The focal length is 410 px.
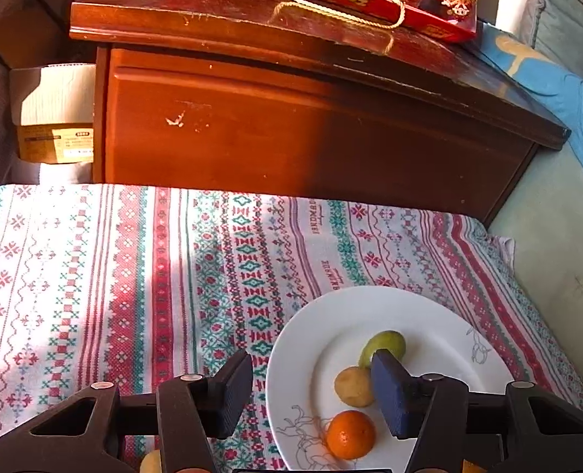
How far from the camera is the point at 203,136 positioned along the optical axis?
0.340 meters

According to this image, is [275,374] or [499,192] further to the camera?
[499,192]

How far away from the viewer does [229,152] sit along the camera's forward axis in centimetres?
35.4

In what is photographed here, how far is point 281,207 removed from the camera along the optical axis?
0.369 meters

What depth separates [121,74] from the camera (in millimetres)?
289

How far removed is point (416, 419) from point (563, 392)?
305 millimetres

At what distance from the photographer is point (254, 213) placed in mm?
360

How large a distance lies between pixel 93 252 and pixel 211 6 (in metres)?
0.212

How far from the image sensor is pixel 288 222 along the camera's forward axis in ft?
1.214

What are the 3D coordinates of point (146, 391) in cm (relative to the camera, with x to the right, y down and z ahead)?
(-8.8, 9.2, 22.2)

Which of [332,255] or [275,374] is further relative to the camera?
[332,255]

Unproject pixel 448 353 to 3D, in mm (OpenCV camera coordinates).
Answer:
(127, 94, 303)

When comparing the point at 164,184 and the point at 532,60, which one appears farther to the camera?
the point at 532,60

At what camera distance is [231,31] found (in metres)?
0.267

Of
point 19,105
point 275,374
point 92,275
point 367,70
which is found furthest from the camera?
point 19,105

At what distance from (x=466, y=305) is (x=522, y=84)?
0.997 feet

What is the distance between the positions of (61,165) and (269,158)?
30.0cm

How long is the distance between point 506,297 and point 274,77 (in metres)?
0.312

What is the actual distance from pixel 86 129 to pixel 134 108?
19.3 centimetres

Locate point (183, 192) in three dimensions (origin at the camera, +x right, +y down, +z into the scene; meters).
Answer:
(-0.091, -0.038, 0.337)

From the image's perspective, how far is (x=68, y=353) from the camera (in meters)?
0.223

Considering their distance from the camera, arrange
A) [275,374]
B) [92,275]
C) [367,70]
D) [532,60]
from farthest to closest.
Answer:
[532,60], [367,70], [92,275], [275,374]

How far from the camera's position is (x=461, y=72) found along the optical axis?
0.357 meters
